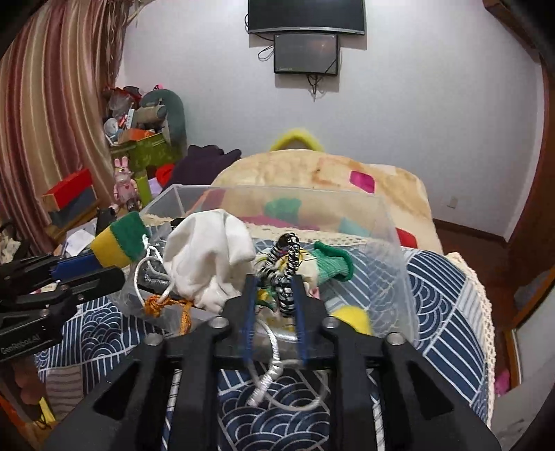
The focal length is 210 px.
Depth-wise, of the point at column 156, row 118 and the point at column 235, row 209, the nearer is the point at column 235, row 209.
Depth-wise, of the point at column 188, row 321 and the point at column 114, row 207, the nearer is the point at column 188, row 321.
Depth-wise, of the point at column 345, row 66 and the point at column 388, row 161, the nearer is the point at column 345, row 66.
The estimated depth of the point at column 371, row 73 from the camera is 94 centimetres.
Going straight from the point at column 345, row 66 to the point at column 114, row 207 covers 153 centimetres.
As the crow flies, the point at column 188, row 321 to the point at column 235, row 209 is 17 centimetres.
